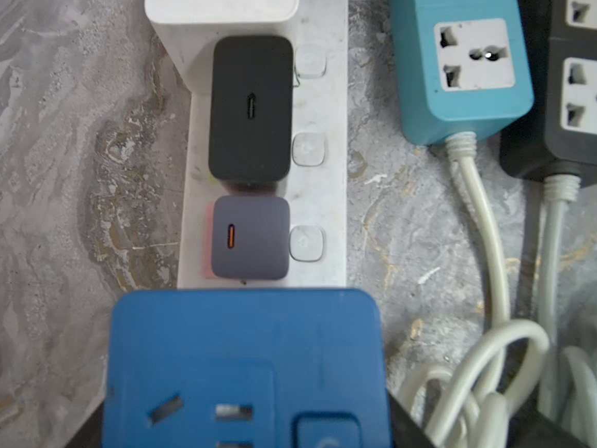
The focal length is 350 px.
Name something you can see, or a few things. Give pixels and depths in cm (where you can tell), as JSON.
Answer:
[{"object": "black charger", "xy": [250, 108], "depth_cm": 11.4}, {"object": "blue square plastic adapter plug", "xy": [242, 394]}, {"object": "orange port", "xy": [232, 237], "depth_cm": 12.3}, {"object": "teal socket strip", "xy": [462, 33], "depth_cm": 17.8}, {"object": "long white plastic socket strip", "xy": [328, 98], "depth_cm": 15.3}]

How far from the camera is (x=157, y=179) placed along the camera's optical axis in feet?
0.62

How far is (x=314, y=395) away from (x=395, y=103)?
0.17 meters

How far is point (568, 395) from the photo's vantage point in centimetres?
18.1

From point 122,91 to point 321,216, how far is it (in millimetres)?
143

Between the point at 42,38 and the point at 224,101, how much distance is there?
0.17m

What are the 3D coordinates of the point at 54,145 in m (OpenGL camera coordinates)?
(-0.147, 0.044, -0.186)

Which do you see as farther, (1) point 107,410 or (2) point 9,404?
(2) point 9,404

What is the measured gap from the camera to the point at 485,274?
201mm

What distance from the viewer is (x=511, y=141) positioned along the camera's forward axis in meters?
0.20

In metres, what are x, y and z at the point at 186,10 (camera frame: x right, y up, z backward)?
(-0.038, 0.068, -0.110)

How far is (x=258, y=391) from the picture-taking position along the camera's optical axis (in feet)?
0.22

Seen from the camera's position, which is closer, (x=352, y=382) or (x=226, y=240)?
(x=352, y=382)

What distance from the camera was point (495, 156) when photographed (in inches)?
8.15

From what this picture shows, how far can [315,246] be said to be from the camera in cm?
14.8

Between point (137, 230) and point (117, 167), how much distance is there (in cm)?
3.7

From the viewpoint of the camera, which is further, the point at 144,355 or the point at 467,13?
the point at 467,13

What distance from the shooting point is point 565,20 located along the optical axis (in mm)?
183
